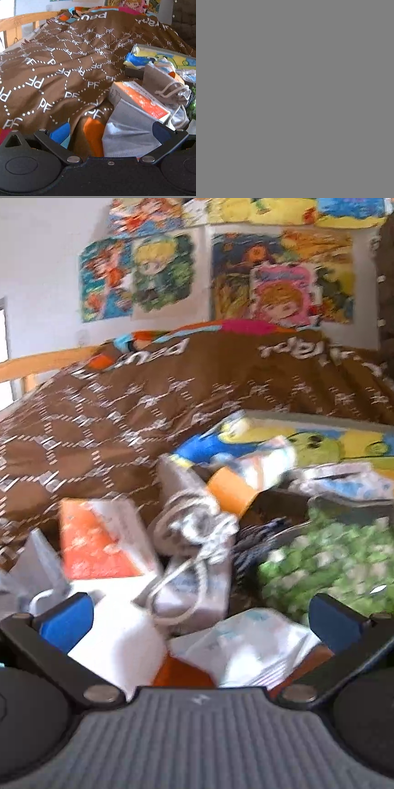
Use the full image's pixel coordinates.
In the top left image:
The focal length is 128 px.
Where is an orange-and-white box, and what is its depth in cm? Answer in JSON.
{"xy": [142, 102], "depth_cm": 24.5}
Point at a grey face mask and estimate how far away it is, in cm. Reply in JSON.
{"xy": [127, 133], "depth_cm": 18.0}
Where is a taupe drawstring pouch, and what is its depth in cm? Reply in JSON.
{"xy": [161, 81], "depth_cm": 29.3}
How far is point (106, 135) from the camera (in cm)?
18.2
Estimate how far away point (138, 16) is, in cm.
70.6
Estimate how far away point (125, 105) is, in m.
0.222
